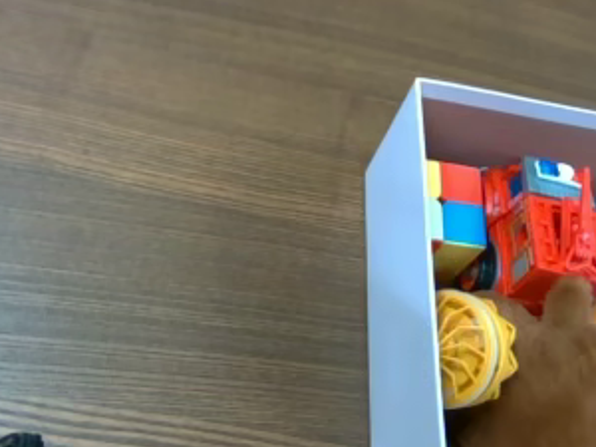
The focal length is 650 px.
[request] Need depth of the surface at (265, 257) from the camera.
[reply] Approximately 0.357 metres.
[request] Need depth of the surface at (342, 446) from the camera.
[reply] Approximately 0.316 metres.
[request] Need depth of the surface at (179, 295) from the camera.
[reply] Approximately 0.338 metres.
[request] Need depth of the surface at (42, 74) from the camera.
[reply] Approximately 0.386 metres.
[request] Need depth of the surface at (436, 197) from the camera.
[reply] Approximately 0.337 metres.
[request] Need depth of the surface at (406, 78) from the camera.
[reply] Approximately 0.440 metres.
